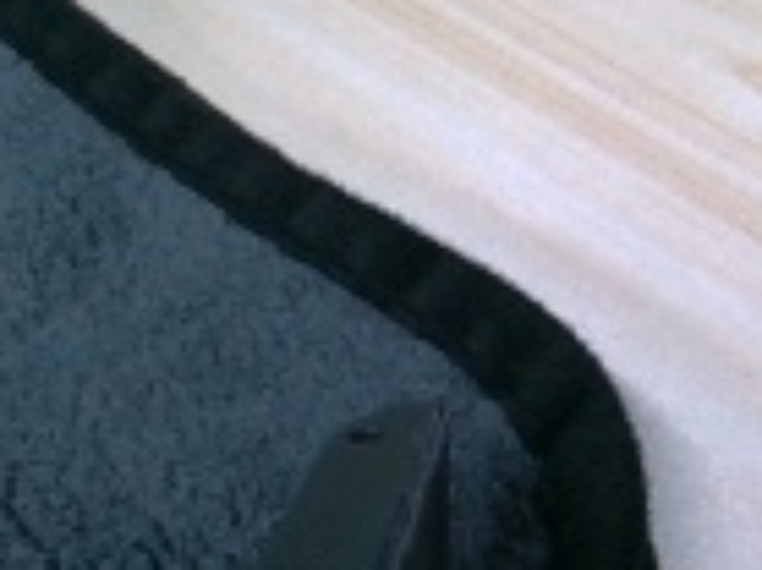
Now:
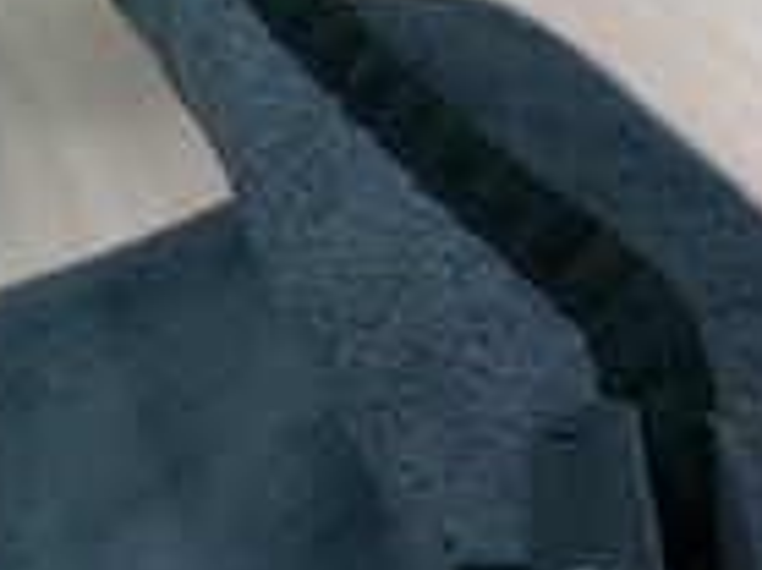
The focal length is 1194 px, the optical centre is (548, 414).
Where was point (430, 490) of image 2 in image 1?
moved
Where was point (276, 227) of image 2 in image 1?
moved
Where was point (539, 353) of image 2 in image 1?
moved
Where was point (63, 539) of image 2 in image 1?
out of view
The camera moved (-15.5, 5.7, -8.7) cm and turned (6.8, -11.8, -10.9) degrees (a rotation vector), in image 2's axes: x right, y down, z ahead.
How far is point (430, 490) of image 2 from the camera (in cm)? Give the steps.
Match in image 1: it moved, so can't triangulate
Estimated depth ~ 12.8 cm
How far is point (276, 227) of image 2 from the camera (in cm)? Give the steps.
Match in image 1: it moved, so can't triangulate
Estimated depth ~ 16.4 cm
